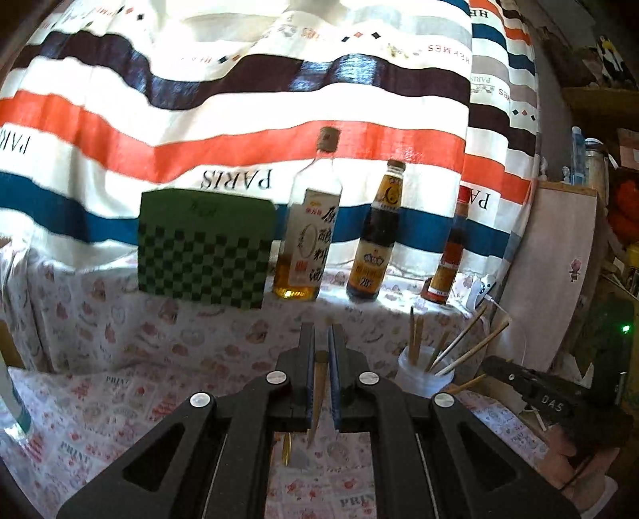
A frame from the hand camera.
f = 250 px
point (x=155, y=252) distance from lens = 9.9 in
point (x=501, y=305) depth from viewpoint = 17.8 in
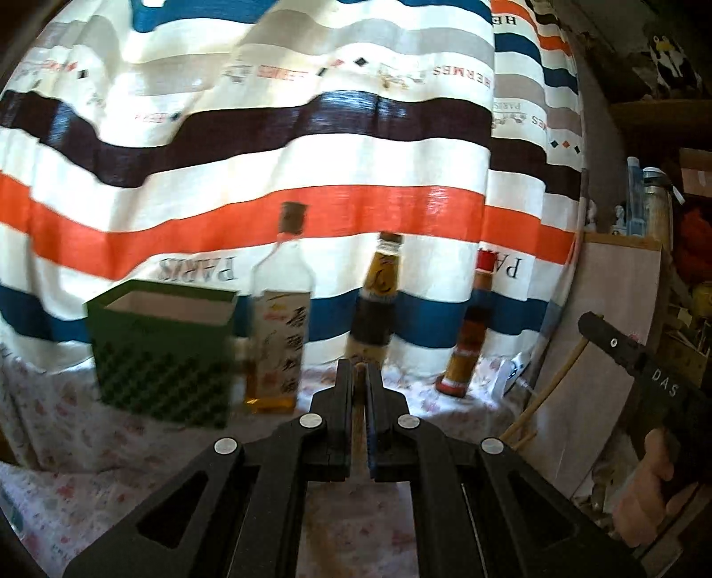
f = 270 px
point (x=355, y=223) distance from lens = 13.1 in
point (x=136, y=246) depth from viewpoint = 10.2 in
